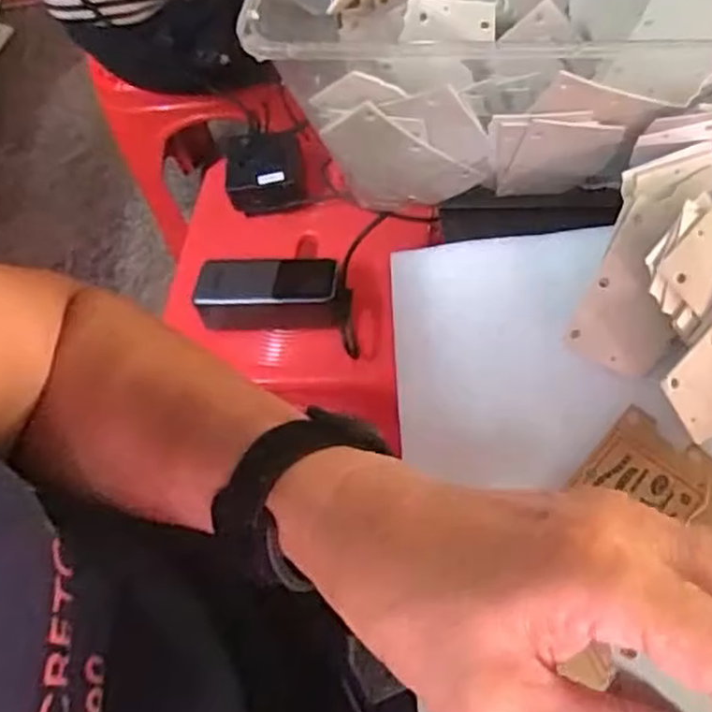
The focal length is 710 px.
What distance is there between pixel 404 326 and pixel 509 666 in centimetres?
22.9

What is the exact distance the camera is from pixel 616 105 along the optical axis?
1.057 ft

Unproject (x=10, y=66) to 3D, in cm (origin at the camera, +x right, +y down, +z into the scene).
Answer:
(-78.6, -71.3, 187.7)

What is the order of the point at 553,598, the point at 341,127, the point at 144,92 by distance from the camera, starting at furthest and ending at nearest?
1. the point at 144,92
2. the point at 341,127
3. the point at 553,598

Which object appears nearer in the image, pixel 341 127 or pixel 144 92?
pixel 341 127

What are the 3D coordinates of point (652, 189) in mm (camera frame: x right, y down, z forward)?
(151, -85, 327)

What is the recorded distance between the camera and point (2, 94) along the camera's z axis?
6.173 feet

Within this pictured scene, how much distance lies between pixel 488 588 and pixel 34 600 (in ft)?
0.458

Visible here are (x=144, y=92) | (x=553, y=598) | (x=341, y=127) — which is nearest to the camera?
(x=553, y=598)

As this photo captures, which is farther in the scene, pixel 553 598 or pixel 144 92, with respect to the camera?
pixel 144 92

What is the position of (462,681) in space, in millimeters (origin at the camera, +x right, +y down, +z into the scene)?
(31, 82, 194)

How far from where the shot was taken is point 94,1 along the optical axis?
0.840 m

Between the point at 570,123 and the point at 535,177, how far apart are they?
2.39 inches

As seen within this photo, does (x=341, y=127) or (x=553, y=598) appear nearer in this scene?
(x=553, y=598)

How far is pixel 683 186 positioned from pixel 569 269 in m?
0.080

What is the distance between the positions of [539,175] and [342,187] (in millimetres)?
444

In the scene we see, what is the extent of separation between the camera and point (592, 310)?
343 mm

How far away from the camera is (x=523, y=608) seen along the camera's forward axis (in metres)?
0.185

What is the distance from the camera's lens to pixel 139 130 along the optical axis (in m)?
1.086

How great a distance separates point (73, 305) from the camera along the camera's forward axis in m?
0.358

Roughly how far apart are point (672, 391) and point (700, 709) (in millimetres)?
152

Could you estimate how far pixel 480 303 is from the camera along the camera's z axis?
39.0 centimetres

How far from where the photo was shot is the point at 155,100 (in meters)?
1.024
